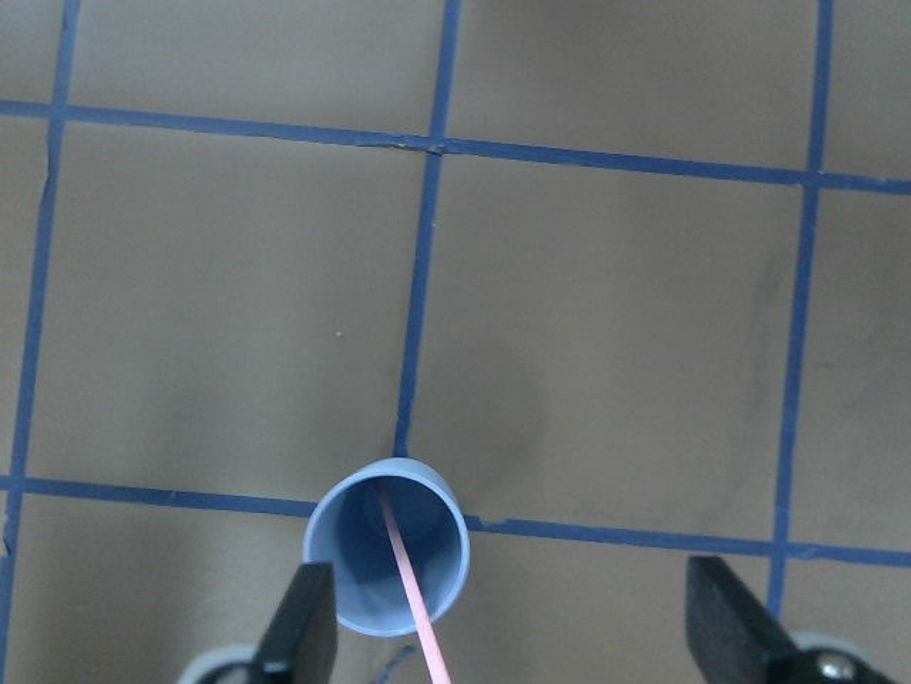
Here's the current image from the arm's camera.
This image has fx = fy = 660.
Prompt: Tell me the up/down offset of the stick at 413,600 relative to the end effector's line of sight in the wrist image. (in inches) Round it.
Response: down 3

Prompt: Would the gripper still be short of the stick at 413,600 after advancing 8 inches in the direction it points? True or false?
Response: false

Prompt: What is the separation between the fingertips and the cup at 356,570, in inches? Round it.
Response: 9

Prompt: So is the stick at 413,600 left of the fingers, or right of them?
Response: left

